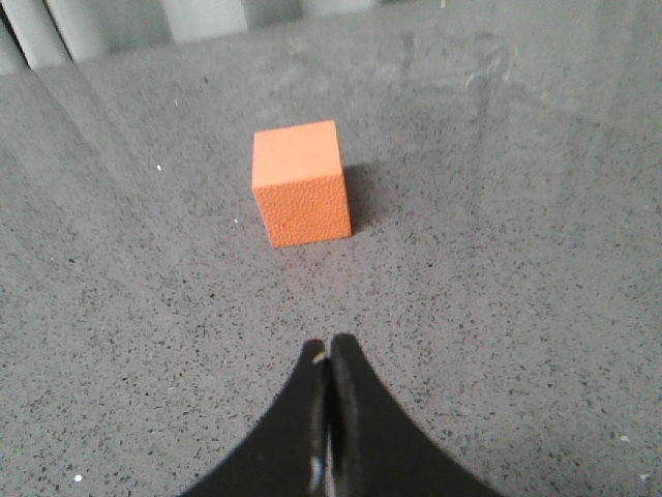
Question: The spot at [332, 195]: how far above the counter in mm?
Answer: 42 mm.

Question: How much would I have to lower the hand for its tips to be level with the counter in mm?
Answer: 159 mm.

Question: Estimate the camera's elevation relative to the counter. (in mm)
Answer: 265 mm.

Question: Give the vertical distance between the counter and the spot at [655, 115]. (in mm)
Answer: 0 mm.

